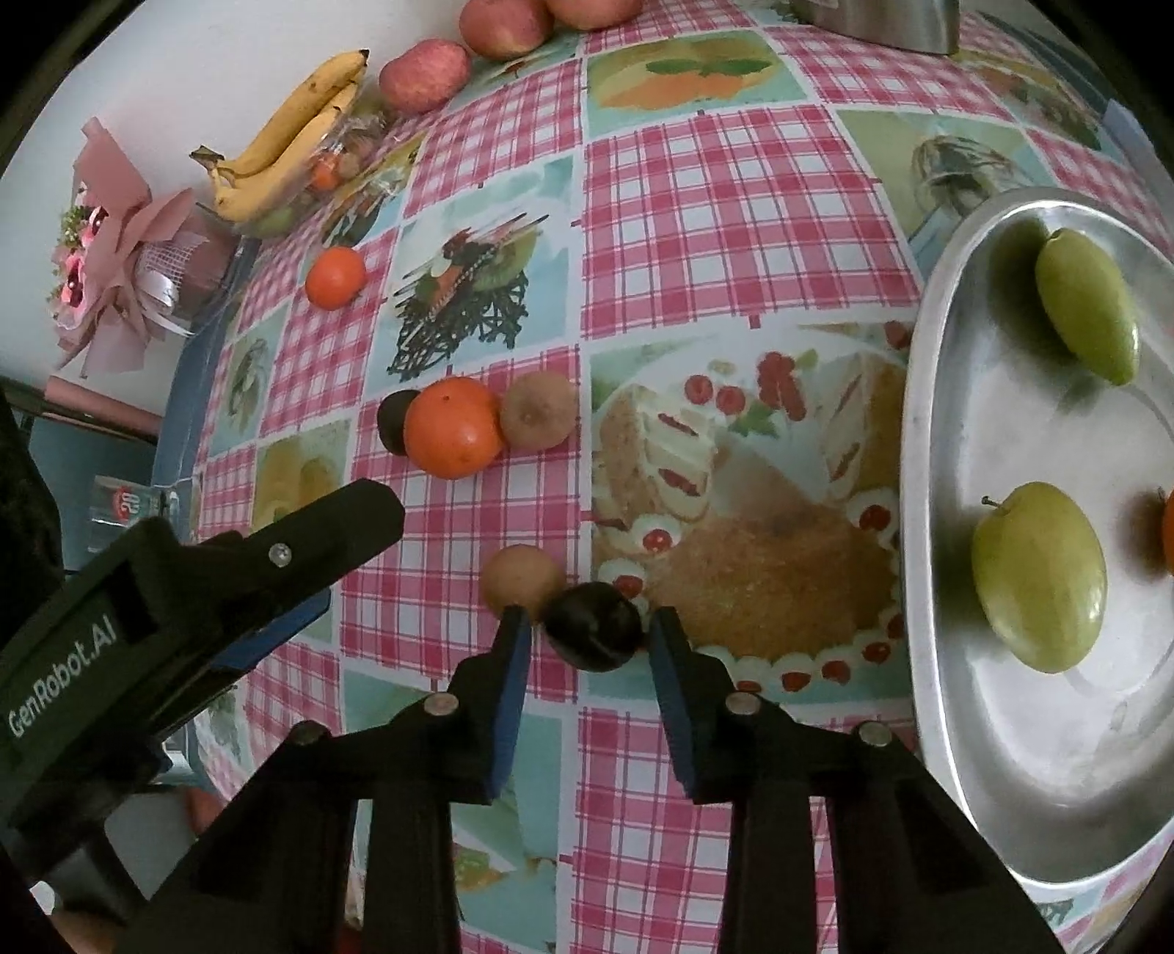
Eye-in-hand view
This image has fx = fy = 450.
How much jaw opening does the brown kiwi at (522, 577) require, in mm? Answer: Something like 21 millimetres.
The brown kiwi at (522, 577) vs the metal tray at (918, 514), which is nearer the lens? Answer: It looks like the metal tray is nearer.
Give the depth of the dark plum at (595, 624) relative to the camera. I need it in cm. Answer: It's roughly 11.3 centimetres from the lens.
